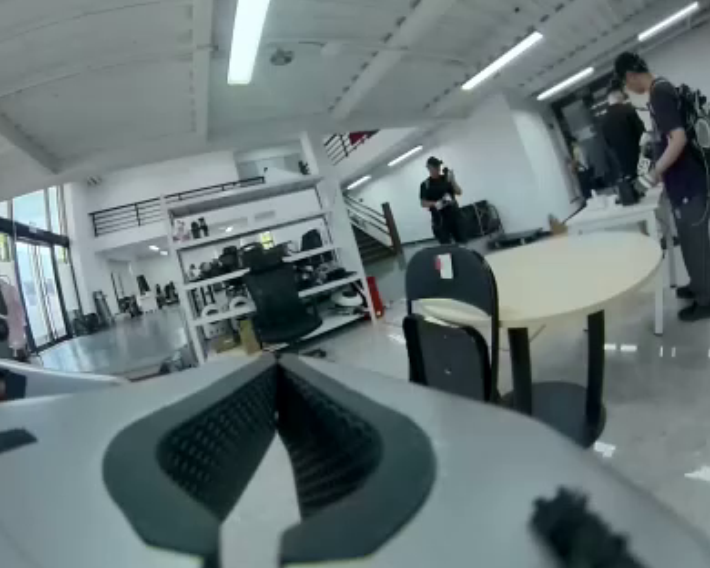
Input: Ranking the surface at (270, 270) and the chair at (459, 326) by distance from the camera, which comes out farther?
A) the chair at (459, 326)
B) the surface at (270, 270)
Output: B)
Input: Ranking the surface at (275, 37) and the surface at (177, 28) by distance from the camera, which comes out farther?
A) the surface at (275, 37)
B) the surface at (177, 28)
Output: A)
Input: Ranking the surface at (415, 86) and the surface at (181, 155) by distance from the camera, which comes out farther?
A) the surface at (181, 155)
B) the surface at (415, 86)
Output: B)
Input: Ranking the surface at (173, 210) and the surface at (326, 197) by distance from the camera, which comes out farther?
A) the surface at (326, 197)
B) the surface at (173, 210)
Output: A)
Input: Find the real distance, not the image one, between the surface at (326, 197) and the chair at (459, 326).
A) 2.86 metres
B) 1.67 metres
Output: A)
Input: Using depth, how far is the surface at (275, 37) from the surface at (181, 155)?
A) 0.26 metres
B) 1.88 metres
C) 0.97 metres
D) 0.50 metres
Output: B)
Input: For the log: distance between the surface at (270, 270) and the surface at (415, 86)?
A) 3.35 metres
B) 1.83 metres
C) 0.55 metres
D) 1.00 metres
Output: A)
